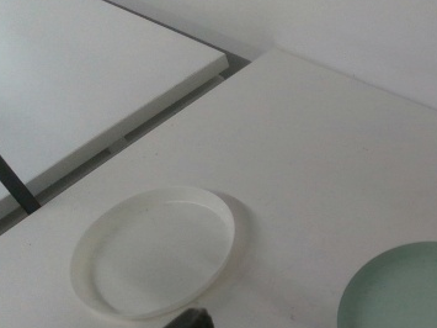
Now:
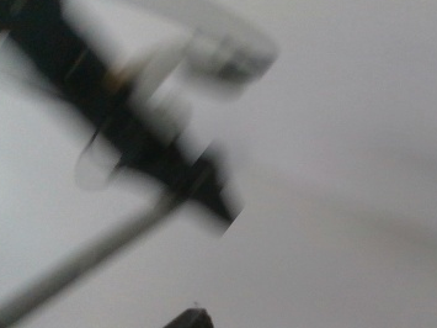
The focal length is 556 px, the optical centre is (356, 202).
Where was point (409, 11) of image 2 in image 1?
out of view
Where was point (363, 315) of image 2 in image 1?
[398, 196]
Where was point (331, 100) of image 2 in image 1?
out of view
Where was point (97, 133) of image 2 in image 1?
moved
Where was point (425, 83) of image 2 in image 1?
out of view
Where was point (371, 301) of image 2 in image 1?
[406, 183]
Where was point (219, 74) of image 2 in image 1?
moved
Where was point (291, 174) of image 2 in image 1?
[324, 53]
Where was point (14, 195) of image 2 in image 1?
[46, 73]
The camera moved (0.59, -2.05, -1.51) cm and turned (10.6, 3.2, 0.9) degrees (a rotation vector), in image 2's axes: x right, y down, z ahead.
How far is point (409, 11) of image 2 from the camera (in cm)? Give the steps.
Same point in image 1: out of view, so can't triangulate
Depth by eye ≈ 59.9 cm
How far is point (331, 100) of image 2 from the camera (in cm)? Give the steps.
Same point in image 1: out of view, so can't triangulate
Depth by eye ≈ 74.2 cm
